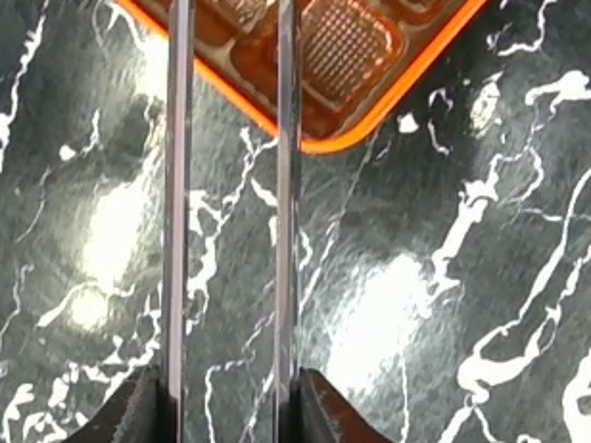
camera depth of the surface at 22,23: 296 millimeters
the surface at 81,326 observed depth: 322 millimeters
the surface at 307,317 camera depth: 303 millimeters
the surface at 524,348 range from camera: 291 millimeters
